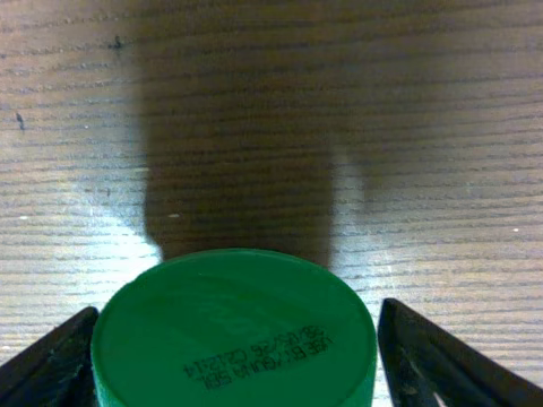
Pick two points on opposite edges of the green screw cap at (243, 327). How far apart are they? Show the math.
Actual size ≈ 6.3 cm
Edge pixels: (95, 327), (373, 327)
Apparent size = 373 − 95 = 278 px
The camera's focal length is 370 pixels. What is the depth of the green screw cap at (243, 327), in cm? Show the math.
Depth = focal length × actual size ÷ apparent size = 370 × 6.3 ÷ 278 = 8.4 cm
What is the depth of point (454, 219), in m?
0.11
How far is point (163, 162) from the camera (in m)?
0.11
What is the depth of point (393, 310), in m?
0.09
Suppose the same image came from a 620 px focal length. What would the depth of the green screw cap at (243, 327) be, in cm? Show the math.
Depth = focal length × actual size ÷ apparent size = 620 × 6.3 ÷ 278 = 14.1 cm
